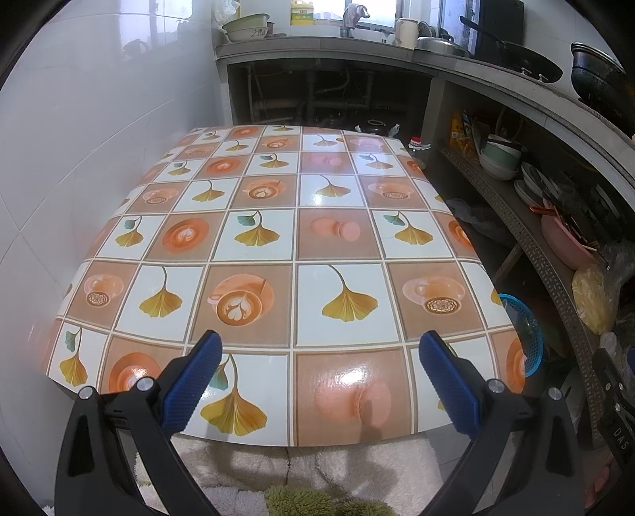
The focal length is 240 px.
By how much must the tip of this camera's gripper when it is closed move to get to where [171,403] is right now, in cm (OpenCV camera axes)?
(-4.7, 1.0, -7.1)

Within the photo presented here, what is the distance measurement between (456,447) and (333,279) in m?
0.211

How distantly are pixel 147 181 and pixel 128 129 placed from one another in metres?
0.156

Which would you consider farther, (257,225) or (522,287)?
(522,287)

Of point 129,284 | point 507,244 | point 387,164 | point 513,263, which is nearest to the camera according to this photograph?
point 129,284

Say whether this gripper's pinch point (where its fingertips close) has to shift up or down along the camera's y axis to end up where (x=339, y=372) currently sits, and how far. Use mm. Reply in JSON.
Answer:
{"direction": "down", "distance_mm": 50}

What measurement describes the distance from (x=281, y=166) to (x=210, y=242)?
210 millimetres

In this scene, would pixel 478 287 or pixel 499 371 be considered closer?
pixel 499 371

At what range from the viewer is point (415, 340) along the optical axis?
7.78 inches

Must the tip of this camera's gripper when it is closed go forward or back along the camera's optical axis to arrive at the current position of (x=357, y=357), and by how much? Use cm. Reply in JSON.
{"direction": "forward", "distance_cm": 5.8}

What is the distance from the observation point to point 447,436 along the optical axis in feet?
0.510

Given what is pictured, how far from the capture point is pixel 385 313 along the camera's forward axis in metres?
0.217

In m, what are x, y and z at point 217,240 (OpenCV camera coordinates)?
(-0.122, -0.032, 0.280)

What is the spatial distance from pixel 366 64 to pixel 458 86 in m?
0.498

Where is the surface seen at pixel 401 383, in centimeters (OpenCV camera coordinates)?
(6.8, 9.5, 17.3)

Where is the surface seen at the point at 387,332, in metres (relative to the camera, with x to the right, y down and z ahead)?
(0.063, 0.059, 0.204)

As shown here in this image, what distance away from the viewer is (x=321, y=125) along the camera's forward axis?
53.31 inches

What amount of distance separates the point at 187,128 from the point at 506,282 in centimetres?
139.1

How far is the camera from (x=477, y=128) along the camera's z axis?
2.499 feet

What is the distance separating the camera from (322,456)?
0.166m

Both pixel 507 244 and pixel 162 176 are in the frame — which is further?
pixel 507 244

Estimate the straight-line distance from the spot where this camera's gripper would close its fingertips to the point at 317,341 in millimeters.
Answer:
74

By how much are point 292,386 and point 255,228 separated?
0.194 meters

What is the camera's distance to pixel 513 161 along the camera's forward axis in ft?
1.988

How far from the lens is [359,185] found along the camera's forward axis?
1.209 feet

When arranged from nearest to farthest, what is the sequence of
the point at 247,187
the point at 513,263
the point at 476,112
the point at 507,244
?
the point at 247,187 → the point at 513,263 → the point at 476,112 → the point at 507,244

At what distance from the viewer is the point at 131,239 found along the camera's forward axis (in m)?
0.273
